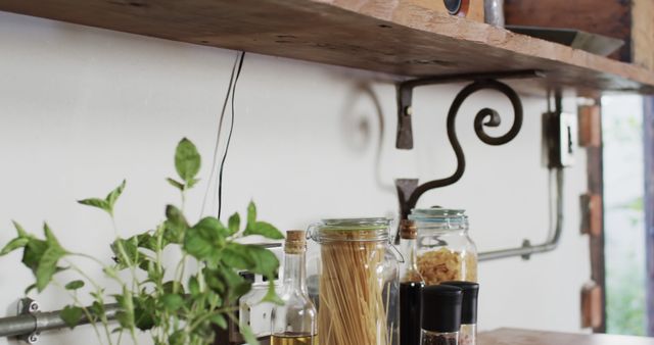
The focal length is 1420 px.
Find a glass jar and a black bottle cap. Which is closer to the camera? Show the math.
Glass jar: pixel (445, 246), depth ≈ 236.4 cm
Black bottle cap: pixel (441, 308), depth ≈ 208.1 cm
Depths: 208.1 < 236.4
Answer: black bottle cap
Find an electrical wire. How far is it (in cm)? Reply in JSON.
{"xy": [229, 136], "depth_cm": 219.0}
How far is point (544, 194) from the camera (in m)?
3.072
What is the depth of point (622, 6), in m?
2.844
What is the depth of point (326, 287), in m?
2.109
